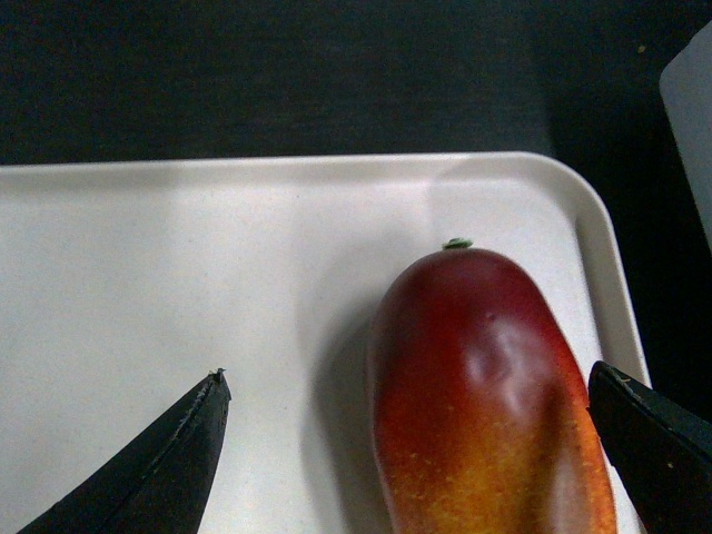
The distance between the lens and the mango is four inches.
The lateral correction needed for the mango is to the right.
